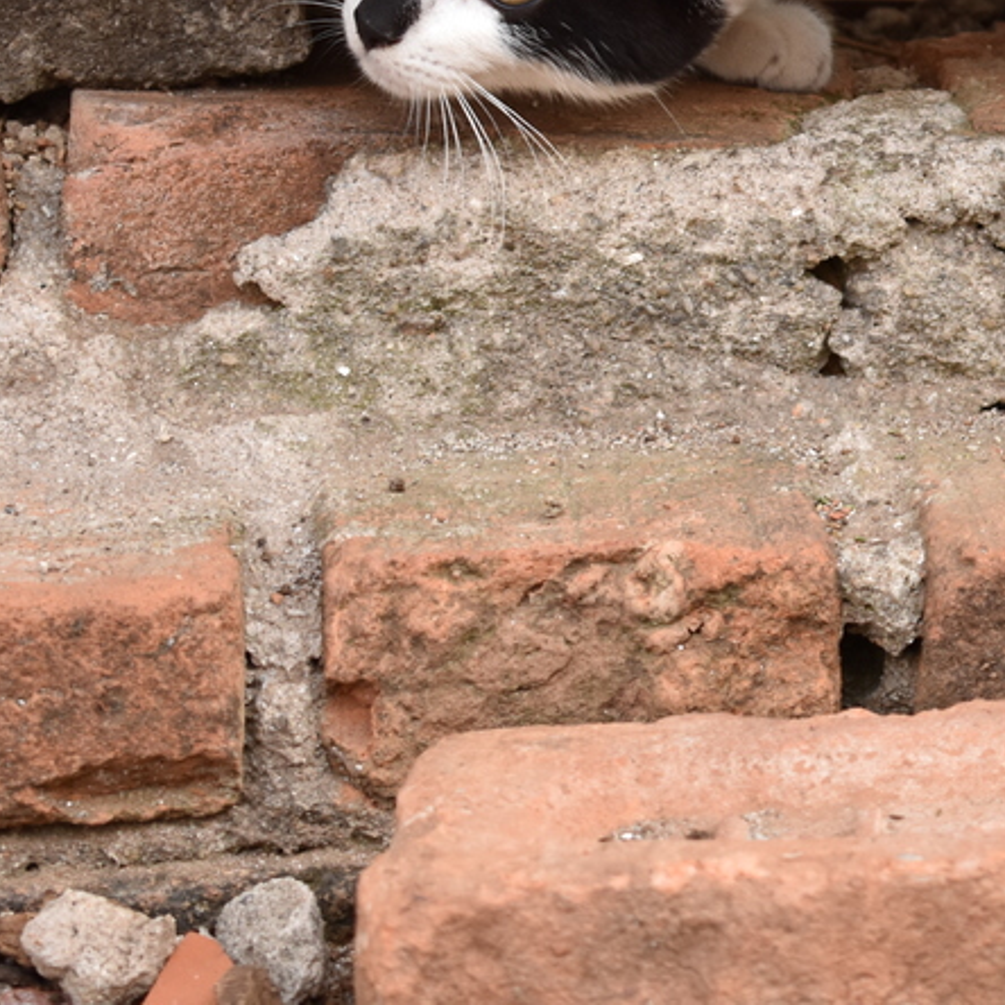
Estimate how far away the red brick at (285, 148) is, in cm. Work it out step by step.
Edge pixels: (66, 125), (813, 106)
Real size ≈ 18.4 cm
Size in pixels = √((813 − 66)² + (125 − 106)²) = 747 px
Focal length ≈ 6180 px
Depth = focal length × real size / size in pixels = 6180 × 18.4 / 747 = 152.2 cm
